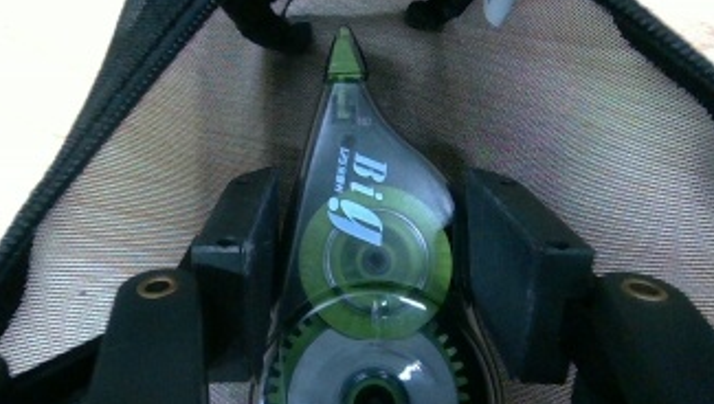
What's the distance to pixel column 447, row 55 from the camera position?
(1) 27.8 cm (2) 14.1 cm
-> (2) 14.1 cm
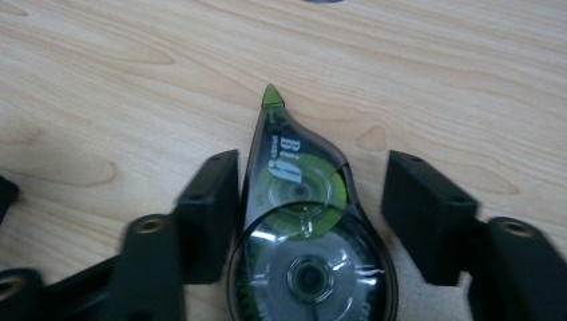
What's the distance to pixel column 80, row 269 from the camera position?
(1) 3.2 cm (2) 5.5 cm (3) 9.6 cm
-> (3) 9.6 cm
